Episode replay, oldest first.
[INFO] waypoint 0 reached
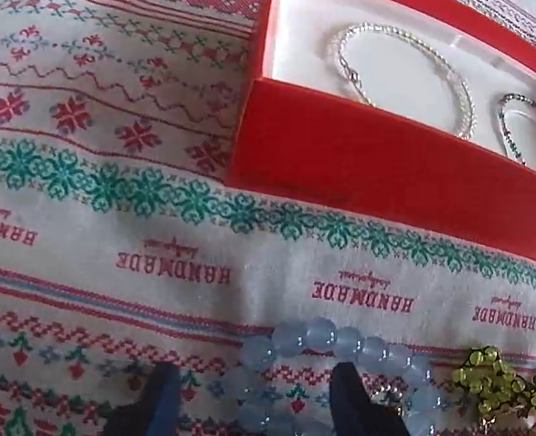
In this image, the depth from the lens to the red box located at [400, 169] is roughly 12.8 centimetres.
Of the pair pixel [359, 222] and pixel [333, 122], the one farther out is pixel [359, 222].
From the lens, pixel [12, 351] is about 10.3 centimetres away.
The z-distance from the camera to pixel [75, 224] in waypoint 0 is 12.9 centimetres.
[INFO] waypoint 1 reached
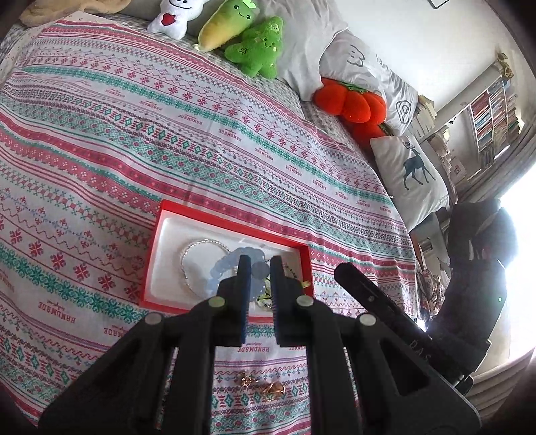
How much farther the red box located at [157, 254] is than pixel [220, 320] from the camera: 9.0 centimetres.
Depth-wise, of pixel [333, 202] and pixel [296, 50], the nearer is pixel [333, 202].
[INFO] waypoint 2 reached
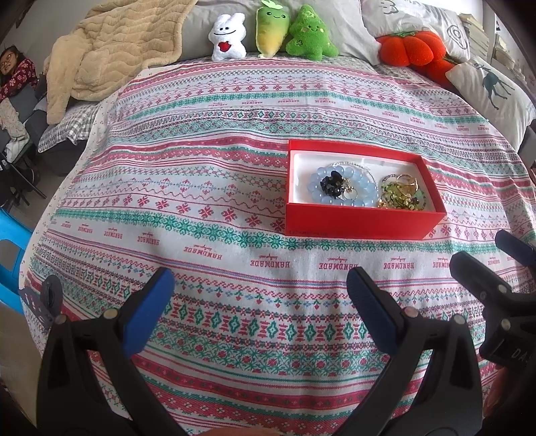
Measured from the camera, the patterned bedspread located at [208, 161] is 27.3 centimetres away.
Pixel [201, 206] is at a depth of 24.1 centimetres.
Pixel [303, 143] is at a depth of 22.7 centimetres.
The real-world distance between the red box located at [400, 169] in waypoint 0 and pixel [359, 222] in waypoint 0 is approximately 3.2 centimetres.
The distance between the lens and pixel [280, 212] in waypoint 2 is 24.3 centimetres.
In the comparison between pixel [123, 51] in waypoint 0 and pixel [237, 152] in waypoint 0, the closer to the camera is pixel [237, 152] in waypoint 0.
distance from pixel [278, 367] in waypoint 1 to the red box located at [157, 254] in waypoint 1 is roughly 20.2 centimetres
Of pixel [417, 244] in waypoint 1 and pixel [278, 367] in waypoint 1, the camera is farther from pixel [417, 244] in waypoint 1.
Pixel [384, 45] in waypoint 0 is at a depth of 15.0 centimetres.
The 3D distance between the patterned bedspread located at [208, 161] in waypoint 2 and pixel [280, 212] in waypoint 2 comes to 12.3 centimetres.
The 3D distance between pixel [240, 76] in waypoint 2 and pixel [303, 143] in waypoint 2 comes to 30.0 centimetres.
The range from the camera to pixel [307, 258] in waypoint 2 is 20.2 centimetres.
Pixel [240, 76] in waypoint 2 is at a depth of 39.6 centimetres.
